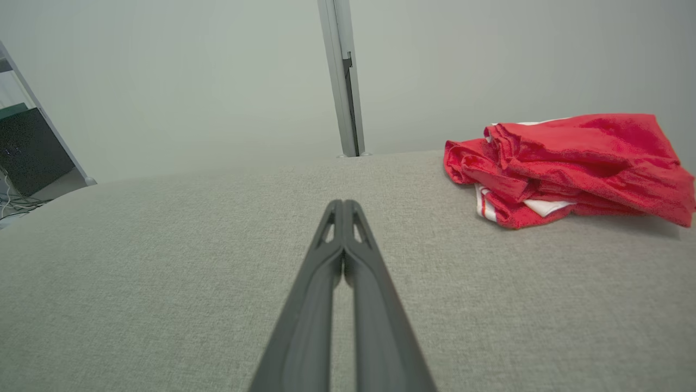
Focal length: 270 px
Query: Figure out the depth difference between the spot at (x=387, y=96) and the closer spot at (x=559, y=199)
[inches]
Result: 16.4
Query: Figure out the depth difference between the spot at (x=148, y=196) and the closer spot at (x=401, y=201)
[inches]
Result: 4.7
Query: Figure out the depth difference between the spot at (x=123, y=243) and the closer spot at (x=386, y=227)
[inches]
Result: 1.6
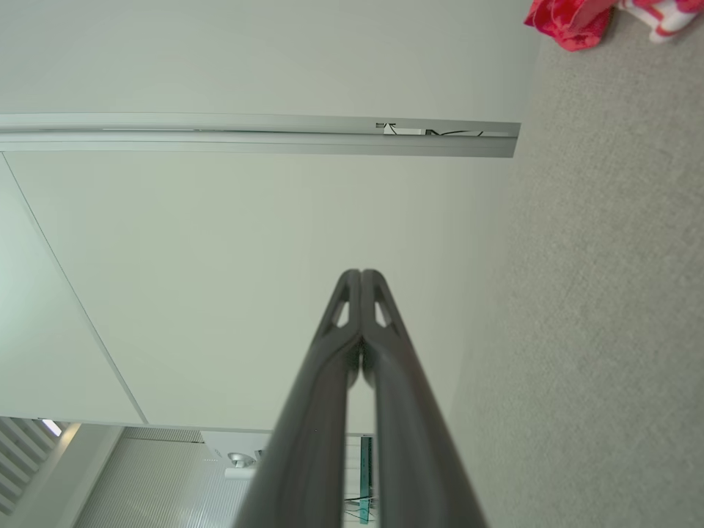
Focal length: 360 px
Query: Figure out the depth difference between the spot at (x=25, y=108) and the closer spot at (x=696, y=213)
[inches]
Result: 20.1
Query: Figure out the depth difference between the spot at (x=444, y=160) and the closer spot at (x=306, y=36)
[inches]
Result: 4.2
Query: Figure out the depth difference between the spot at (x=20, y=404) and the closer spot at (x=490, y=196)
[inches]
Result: 22.5
